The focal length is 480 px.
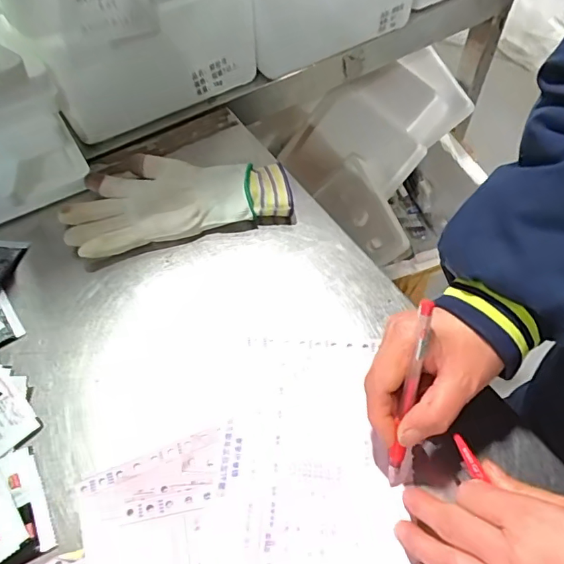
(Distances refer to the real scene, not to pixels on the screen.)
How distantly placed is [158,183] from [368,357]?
25.4 cm

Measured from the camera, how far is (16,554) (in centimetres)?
31.2

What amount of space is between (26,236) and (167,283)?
0.157m

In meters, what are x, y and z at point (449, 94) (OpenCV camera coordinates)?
(0.283, -0.316, 0.813)

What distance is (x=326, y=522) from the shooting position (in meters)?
0.320

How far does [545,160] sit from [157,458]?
0.332m

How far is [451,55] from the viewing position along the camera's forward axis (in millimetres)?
804

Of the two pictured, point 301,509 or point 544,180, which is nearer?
point 544,180

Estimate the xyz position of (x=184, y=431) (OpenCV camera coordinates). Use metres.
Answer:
(-0.073, 0.111, 0.360)

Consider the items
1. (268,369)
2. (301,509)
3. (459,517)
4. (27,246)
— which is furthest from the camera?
(27,246)

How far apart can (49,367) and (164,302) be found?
0.105m

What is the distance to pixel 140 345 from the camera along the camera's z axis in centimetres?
40.5

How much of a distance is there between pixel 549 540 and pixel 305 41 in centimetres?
53.8

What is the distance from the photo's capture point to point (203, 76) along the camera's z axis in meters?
0.534

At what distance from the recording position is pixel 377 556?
31.2cm

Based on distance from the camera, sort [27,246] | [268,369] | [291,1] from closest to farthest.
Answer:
[268,369] → [27,246] → [291,1]

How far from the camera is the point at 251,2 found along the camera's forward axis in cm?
50.2

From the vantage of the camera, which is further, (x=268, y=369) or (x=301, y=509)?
(x=268, y=369)

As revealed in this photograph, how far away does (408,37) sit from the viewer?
66.6 cm

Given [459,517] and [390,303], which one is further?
[390,303]

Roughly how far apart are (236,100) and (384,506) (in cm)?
46.5

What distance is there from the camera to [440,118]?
830mm

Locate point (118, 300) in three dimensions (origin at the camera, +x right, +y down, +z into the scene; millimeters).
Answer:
(-144, 16, 424)
